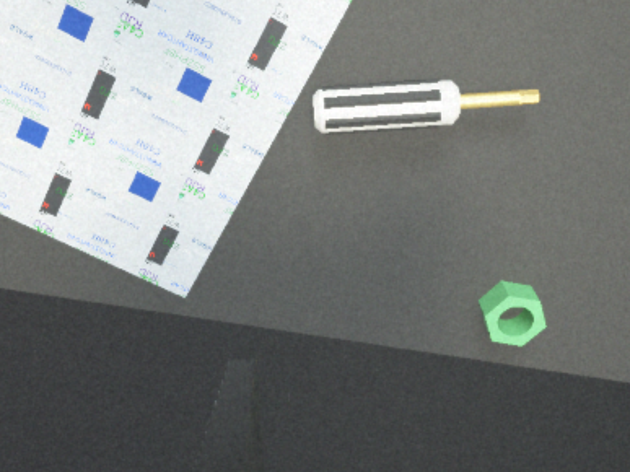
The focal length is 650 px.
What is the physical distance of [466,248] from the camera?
0.382 metres

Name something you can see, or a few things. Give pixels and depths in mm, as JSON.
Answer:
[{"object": "nut", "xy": [516, 324], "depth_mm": 399}, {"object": "screwdriver", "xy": [402, 104], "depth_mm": 319}]

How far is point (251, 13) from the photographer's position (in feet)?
1.046

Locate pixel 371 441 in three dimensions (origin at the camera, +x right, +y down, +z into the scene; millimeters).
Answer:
(119, 434, 1400)

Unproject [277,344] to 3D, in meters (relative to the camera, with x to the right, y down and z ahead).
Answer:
(-0.075, 0.212, 1.283)

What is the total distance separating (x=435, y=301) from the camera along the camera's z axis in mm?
399

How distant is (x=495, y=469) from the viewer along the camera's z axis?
1.437 meters

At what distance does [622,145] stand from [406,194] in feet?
0.390

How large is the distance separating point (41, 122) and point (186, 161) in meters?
0.081

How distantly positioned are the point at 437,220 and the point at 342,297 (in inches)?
2.92

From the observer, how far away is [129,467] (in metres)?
1.433

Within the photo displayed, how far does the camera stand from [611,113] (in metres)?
0.345

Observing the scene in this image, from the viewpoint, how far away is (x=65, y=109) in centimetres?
34.1

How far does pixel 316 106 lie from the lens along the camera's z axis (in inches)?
12.64

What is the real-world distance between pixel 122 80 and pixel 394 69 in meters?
0.143
